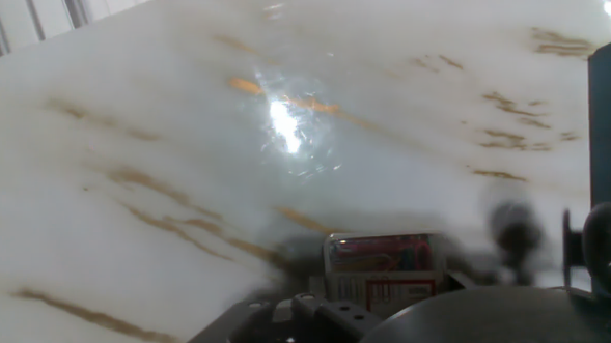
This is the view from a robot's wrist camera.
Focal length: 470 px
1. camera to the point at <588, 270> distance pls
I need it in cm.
22.2 centimetres
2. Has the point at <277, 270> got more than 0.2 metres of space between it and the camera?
yes
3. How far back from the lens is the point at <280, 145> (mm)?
242 millimetres
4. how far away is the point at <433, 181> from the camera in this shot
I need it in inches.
9.6 inches
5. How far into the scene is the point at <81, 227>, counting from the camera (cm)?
23.8 centimetres
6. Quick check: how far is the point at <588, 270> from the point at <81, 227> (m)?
0.248 metres
